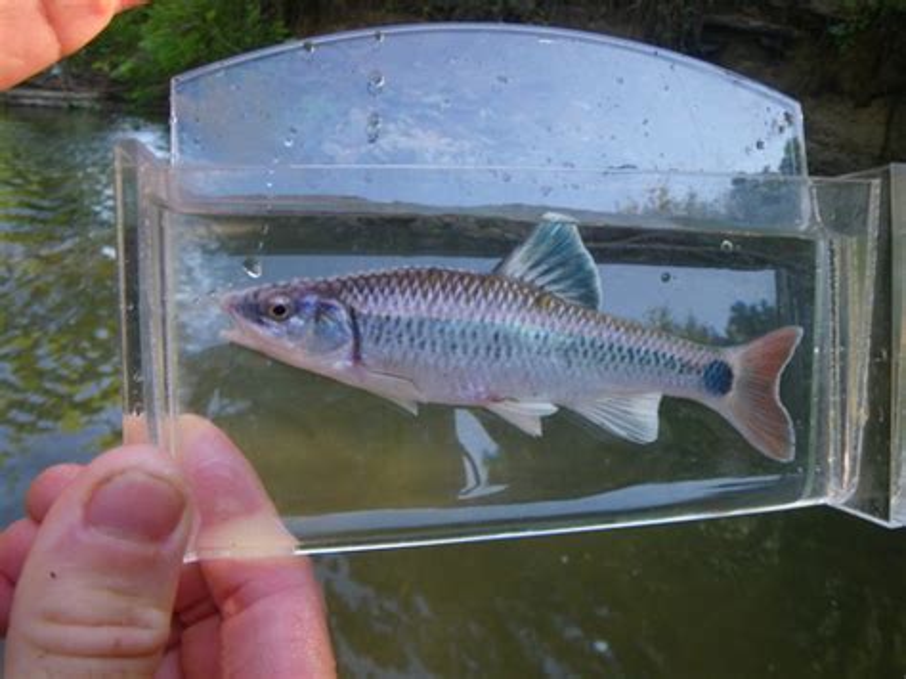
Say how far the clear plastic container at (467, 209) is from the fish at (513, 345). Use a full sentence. The estimated distance from the fish at (513, 345) to the clear plastic container at (467, 209) is 2.3 cm.
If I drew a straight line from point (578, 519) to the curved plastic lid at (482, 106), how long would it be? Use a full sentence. Point (578, 519) and the curved plastic lid at (482, 106) are 7.9 cm apart.
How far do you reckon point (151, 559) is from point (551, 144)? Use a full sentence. The distance separating point (151, 559) and point (551, 144) is roughly 10.3 cm.
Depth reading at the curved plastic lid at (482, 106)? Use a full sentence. The distance between the camera and the curved plastic lid at (482, 106) comes out to 25.8 cm.
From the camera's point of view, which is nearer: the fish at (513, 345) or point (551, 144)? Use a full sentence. From the camera's viewpoint, the closer of the fish at (513, 345) and point (551, 144) is the fish at (513, 345).
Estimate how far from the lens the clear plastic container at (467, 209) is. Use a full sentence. From the lens, the clear plastic container at (467, 209) is about 22.0 cm away.
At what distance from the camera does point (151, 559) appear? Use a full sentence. Point (151, 559) has a depth from the camera of 20.4 cm.
